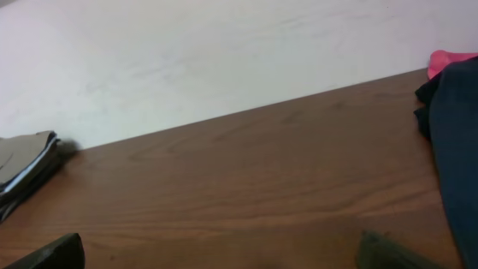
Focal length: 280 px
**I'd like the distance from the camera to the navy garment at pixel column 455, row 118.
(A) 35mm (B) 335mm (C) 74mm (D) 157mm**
(B)

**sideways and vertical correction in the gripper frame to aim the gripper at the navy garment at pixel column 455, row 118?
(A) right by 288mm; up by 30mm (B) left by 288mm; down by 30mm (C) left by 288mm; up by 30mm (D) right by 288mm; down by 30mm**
(D)

